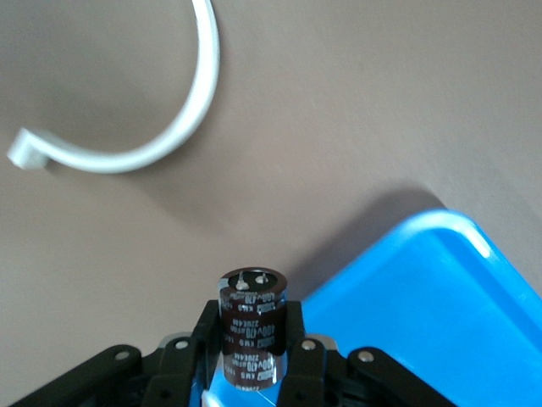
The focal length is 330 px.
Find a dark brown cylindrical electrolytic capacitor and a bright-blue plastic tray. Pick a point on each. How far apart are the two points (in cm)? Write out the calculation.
Dark brown cylindrical electrolytic capacitor: at (252, 292), depth ~ 13.6 cm
Bright-blue plastic tray: at (434, 296), depth ~ 26.9 cm
Offset across the image ~ 14.6 cm
Depth offset = 26.9 - 13.6 = 13.3 cm
Straight-line distance = sqrt(offset across the image**2 + depth offset**2) = sqrt(14.6**2 + 13.3**2) = 19.7 cm
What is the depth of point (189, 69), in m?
0.22
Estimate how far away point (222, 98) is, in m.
0.23
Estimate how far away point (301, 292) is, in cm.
27.6
